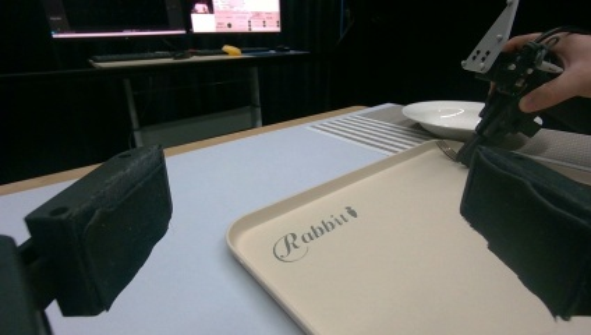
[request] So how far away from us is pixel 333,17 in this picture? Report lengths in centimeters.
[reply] That's 216.7 cm.
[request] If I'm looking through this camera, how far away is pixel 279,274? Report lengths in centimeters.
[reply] Somewhere near 23.4 cm.
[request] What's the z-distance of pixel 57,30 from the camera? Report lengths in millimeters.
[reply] About 1326 mm from the camera.
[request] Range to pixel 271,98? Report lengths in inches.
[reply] That's 80.5 in.
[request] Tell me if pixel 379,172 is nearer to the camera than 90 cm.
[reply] Yep
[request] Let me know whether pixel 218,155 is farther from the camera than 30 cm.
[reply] Yep
